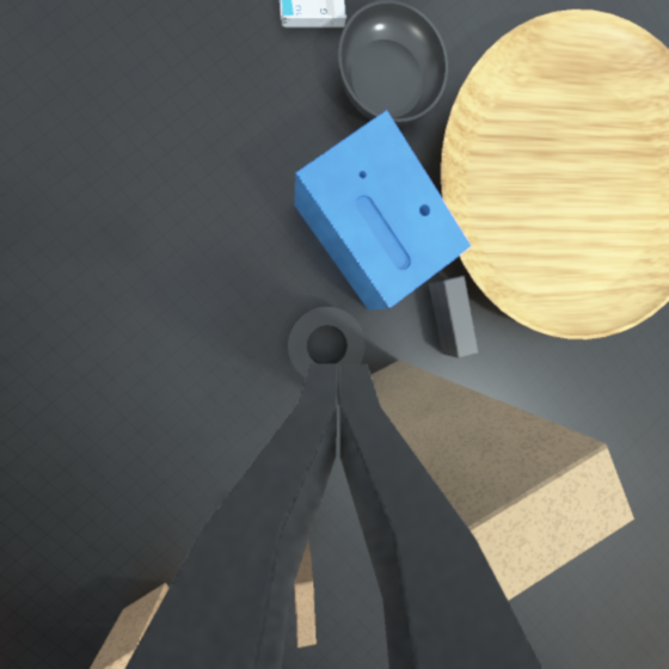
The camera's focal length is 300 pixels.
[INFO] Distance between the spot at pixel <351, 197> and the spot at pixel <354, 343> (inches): 4.1
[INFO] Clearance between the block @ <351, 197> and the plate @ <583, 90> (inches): 0.3
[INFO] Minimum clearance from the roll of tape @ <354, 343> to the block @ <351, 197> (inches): 0.7
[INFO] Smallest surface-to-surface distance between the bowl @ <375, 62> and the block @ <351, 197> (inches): 0.7
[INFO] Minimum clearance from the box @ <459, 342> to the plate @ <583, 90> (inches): 0.2
